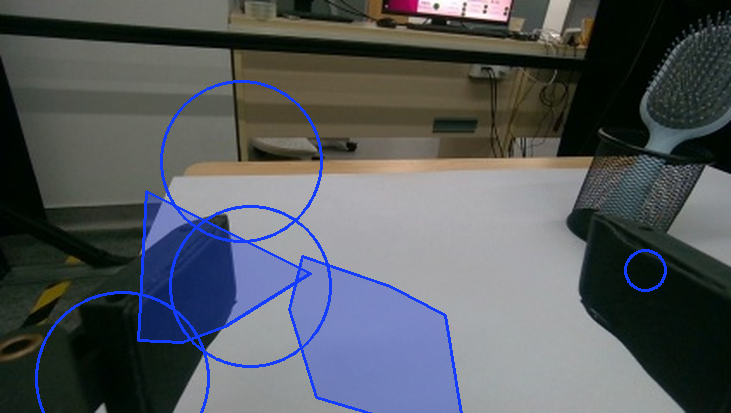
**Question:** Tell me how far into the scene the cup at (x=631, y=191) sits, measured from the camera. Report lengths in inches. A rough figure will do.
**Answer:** 13 in

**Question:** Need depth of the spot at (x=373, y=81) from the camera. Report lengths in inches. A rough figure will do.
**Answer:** 57 in

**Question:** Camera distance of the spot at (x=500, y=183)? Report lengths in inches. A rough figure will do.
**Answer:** 18 in

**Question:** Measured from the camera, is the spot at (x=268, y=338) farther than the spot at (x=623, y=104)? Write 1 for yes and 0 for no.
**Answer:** 0

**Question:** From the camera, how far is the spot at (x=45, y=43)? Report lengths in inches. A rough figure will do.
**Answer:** 43 in

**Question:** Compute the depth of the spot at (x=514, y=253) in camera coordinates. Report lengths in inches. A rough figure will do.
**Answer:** 13 in

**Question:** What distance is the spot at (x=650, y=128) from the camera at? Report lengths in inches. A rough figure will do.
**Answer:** 14 in

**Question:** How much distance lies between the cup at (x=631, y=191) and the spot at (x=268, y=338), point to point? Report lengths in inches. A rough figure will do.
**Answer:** 13 in

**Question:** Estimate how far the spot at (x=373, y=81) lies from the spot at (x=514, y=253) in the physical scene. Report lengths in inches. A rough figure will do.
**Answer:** 49 in

